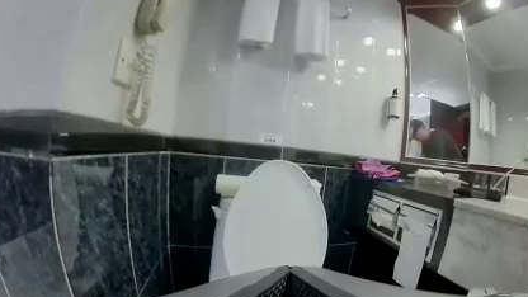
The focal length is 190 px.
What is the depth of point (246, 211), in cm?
59.0
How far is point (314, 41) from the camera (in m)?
0.707
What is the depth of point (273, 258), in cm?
60.3
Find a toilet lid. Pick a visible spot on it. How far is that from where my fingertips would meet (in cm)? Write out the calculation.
Where the fingertips would meet: at (302, 259), depth ≈ 11.0 cm
Toilet lid: at (274, 221), depth ≈ 62.1 cm
Ahead = object depth - fingertip depth = 62.1 - 11.0 = 51.1 cm
Right of the fingertips ≈ -5.5 cm
Down from the fingertips ≈ 11.4 cm
Total distance = √(ahead² + right² + down²) = √(51.1² + (-5.5)² + 11.4²) = 52.6 cm
